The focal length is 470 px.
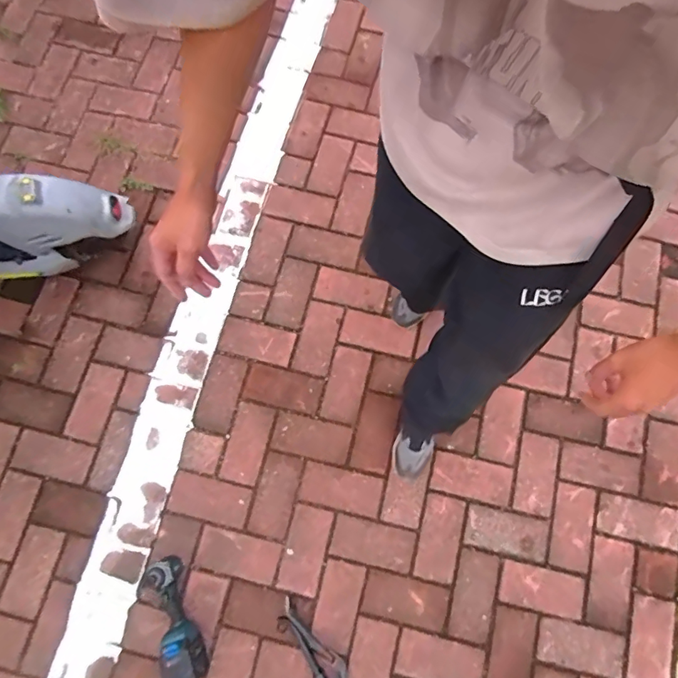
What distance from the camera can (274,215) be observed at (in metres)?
1.57

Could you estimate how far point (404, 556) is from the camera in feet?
4.17

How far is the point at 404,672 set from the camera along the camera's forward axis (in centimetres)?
119.7

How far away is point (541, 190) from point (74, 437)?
1.43m

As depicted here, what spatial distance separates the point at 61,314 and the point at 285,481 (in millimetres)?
878

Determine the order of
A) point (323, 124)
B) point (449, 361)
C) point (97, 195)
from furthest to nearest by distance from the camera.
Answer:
point (323, 124)
point (97, 195)
point (449, 361)

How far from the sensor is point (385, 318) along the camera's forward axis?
1.45 meters

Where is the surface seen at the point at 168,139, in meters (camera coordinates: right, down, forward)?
(-0.573, -0.670, 1.627)

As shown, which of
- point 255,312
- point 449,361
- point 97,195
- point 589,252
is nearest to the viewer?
point 589,252

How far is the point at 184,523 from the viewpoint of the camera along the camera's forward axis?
1.32 metres

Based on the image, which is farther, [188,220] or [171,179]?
[171,179]

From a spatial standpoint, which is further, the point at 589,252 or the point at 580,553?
the point at 580,553

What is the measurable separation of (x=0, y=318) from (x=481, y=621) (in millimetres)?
1669

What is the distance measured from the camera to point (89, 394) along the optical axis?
1436 mm

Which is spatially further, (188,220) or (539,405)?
(539,405)

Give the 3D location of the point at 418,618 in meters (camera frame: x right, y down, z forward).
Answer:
(0.214, 0.749, 1.226)

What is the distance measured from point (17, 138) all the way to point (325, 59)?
1.12 metres

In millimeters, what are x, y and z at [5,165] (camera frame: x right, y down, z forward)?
(-1139, -592, 1669)

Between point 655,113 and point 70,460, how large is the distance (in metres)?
1.58

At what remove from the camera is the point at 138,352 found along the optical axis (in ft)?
4.78

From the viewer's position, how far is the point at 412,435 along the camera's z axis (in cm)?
122.1

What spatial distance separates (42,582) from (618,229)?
1578 mm

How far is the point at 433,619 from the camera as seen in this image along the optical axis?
4.018 feet
